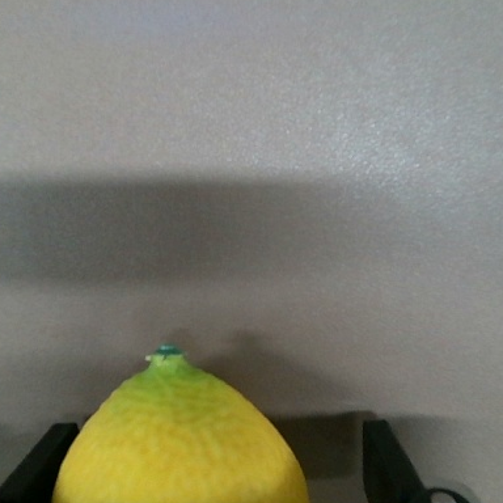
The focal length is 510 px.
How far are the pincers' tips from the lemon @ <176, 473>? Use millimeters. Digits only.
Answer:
59
